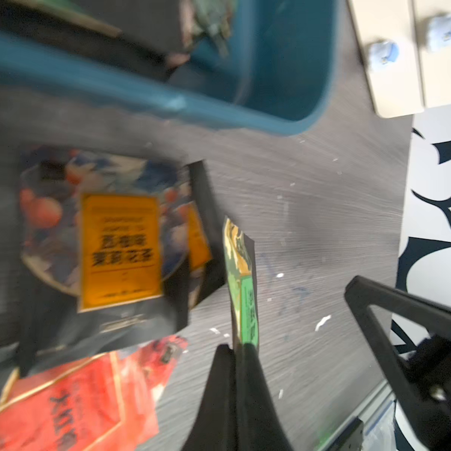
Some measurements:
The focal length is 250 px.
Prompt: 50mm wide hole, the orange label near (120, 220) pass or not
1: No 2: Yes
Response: 2: Yes

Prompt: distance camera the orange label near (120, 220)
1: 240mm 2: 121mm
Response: 2: 121mm

